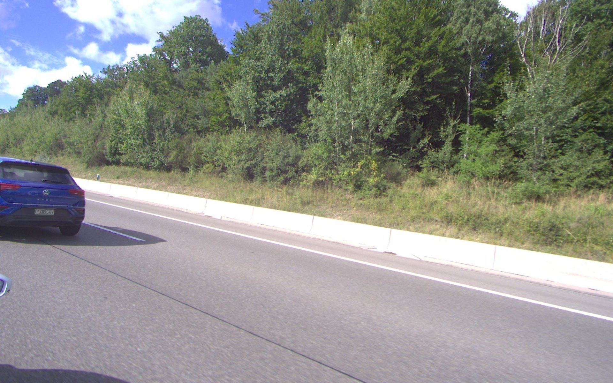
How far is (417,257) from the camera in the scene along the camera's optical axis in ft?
36.3

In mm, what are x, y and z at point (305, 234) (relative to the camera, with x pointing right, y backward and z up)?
(-120, -13284, -1407)

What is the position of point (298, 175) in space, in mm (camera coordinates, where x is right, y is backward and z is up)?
(-631, -21230, 1573)

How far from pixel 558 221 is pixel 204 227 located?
14440 mm

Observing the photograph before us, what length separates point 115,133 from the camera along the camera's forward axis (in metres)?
33.3

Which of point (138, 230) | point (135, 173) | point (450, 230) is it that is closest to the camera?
point (138, 230)

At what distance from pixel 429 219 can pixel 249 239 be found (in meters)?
9.53

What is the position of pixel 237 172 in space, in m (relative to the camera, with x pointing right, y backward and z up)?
(-5.28, -23.71, 1.97)

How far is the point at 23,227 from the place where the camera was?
5.07m

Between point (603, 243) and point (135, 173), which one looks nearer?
point (603, 243)

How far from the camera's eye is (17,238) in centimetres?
560

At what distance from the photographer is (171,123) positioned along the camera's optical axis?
31.8 m

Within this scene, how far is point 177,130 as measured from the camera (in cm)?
3178

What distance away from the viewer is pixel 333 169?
19.8m

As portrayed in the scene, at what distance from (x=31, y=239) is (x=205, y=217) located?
9.29 metres

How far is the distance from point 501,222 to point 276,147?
1417cm

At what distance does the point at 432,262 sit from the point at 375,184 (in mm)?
8251

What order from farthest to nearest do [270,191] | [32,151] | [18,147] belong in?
1. [18,147]
2. [32,151]
3. [270,191]

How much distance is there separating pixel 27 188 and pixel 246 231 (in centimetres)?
754

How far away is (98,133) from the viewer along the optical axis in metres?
39.2

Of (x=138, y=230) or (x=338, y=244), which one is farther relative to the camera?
(x=338, y=244)

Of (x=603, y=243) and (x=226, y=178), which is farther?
(x=226, y=178)

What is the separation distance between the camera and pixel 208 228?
12.0 m
